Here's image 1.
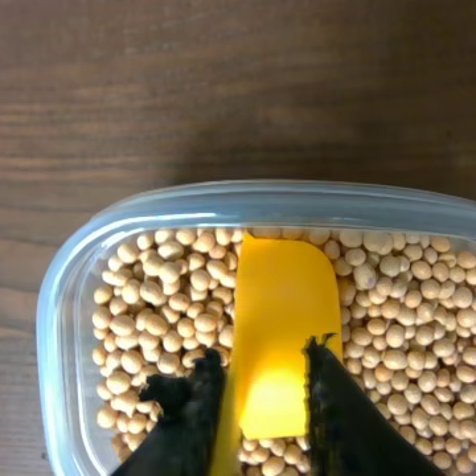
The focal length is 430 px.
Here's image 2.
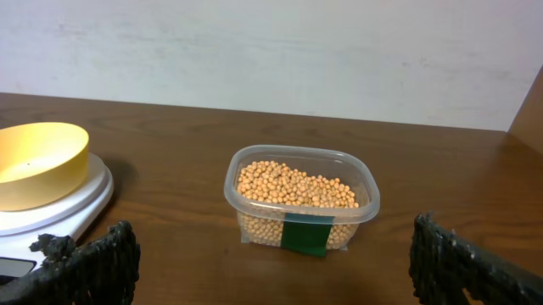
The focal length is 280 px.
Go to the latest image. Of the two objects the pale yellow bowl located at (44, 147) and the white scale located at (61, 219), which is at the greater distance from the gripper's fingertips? The pale yellow bowl
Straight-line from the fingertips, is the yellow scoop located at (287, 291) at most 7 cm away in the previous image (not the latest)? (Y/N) Y
